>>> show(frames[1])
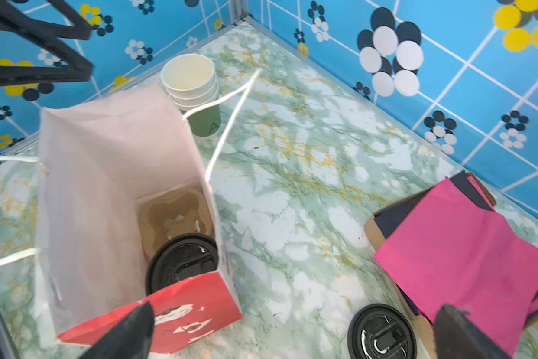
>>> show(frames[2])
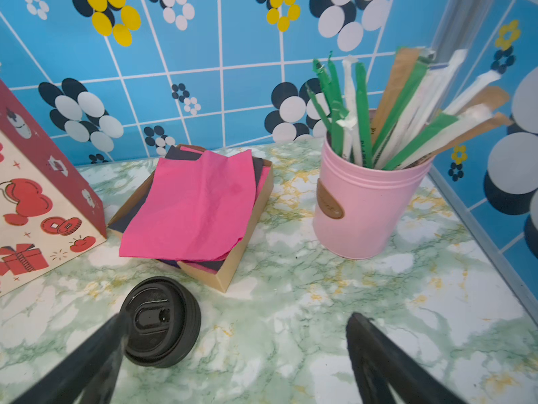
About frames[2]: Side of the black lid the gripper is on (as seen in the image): right
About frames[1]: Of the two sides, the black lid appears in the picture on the right.
